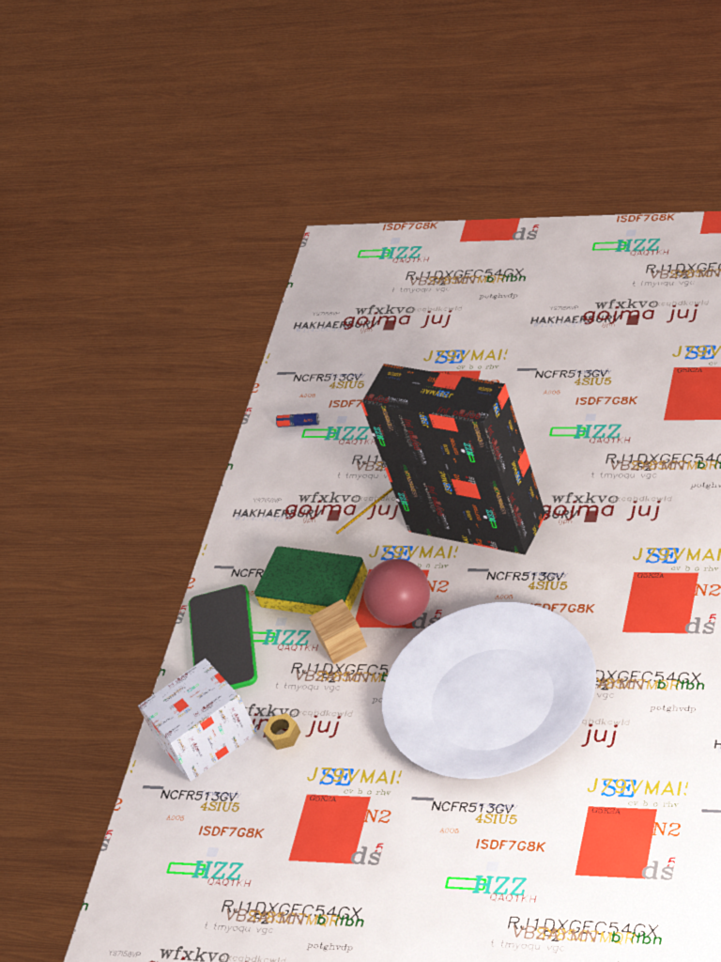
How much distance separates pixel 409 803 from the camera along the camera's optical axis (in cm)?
263.2

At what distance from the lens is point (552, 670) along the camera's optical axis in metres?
2.69

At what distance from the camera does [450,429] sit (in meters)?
2.69

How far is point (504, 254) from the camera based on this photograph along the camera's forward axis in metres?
3.14

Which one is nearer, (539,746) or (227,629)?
(539,746)

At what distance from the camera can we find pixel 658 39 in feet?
14.44

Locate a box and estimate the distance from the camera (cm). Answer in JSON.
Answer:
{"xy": [454, 457], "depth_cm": 273.0}

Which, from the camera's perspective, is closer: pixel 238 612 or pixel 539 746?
pixel 539 746

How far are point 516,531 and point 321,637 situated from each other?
0.24m

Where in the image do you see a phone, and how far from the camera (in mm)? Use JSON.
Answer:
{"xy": [224, 634], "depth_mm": 2838}

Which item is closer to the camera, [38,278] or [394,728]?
[394,728]

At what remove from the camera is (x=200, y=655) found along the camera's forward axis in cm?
282.7

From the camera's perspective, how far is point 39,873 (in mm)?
3550

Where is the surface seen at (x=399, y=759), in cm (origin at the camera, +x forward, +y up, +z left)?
(267.3, -28.8, -4.0)

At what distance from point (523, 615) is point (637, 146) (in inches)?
65.94

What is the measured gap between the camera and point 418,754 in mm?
2646

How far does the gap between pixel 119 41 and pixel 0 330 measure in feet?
2.44

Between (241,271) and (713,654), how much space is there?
1.79 metres

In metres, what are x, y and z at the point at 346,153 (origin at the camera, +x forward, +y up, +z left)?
(4.411, 0.559, 0.023)
